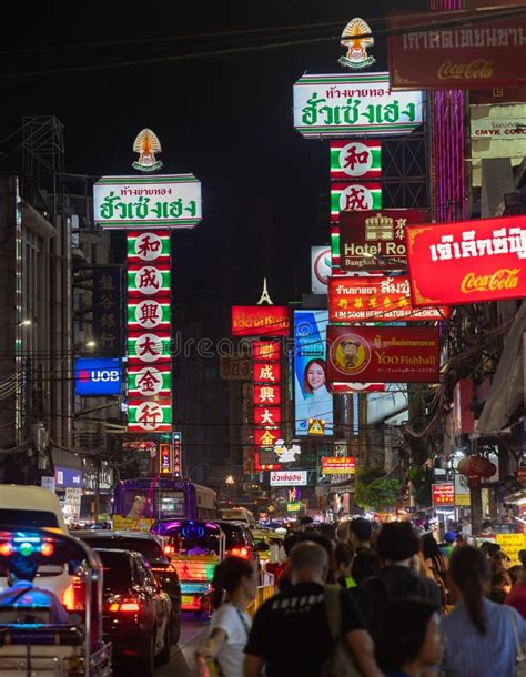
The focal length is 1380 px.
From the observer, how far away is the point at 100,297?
214 feet

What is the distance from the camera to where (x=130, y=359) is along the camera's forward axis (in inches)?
2002

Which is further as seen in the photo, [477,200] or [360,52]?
[360,52]

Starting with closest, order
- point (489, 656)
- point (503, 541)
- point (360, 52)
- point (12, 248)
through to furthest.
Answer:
1. point (489, 656)
2. point (503, 541)
3. point (360, 52)
4. point (12, 248)

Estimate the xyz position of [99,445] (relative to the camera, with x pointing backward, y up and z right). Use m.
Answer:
(-77.81, -6.06, -9.26)

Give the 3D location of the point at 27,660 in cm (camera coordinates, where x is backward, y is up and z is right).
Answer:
(-1025, -240, -176)

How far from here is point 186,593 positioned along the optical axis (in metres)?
26.6

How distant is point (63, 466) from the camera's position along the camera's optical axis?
6644cm

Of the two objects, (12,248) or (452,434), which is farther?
(12,248)

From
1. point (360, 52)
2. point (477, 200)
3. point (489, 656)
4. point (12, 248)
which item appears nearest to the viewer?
point (489, 656)

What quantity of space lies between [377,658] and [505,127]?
3294cm

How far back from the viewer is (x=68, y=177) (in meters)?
76.6

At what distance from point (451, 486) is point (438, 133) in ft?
43.9

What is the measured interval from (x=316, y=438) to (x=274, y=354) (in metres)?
5.65

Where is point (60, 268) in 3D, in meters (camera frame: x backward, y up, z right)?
(-70.06, 3.59, -10.31)

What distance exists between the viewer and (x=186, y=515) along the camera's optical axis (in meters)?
42.0

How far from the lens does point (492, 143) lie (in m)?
37.4

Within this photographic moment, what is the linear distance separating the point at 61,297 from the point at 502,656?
6480 centimetres

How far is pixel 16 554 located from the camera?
35.6ft

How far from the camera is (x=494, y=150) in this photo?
124 ft

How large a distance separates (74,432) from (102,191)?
21.5 metres

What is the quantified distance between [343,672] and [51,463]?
164 feet

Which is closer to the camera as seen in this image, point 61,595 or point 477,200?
point 61,595
